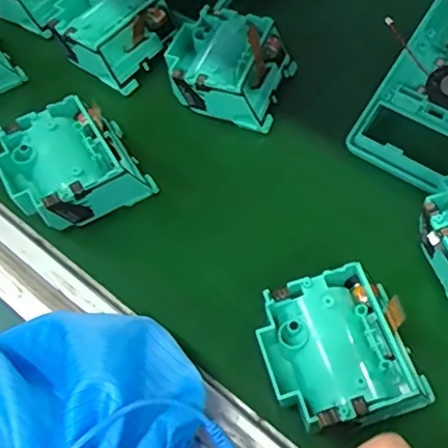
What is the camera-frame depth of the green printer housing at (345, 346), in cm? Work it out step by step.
Opposite edges: (317, 274), (365, 426)
Real size across the line of sight ~ 8.4 cm
Apparent size = sqrt((365 - 317)**2 + (426 - 274)**2) = 159 px
Focal length ~ 590 px
Depth = focal length * real size / apparent size = 590 * 8.4 / 159 = 31.2 cm
